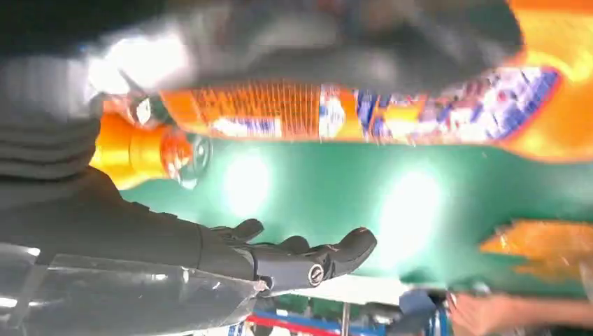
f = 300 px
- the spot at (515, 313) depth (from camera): 69 centimeters
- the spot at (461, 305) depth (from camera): 74 centimeters
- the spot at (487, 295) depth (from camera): 71 centimeters
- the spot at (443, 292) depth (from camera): 79 centimeters
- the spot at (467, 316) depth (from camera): 73 centimeters
